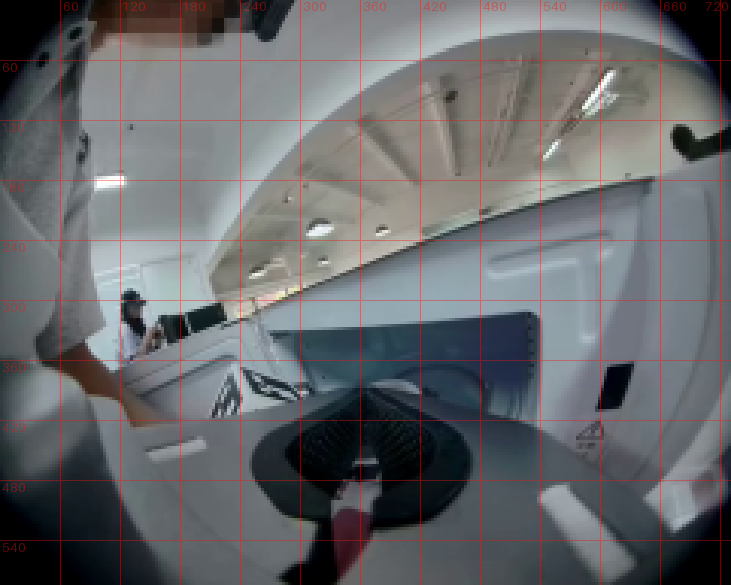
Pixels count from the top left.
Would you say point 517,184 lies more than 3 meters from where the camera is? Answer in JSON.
{"result": true}

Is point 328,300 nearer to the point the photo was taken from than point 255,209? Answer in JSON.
{"result": true}

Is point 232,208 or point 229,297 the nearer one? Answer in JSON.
{"result": "point 232,208"}

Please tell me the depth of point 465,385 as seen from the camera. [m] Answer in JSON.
{"result_m": 0.25}

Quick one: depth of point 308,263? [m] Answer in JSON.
{"result_m": 6.32}

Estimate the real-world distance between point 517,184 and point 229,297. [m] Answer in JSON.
{"result_m": 9.42}

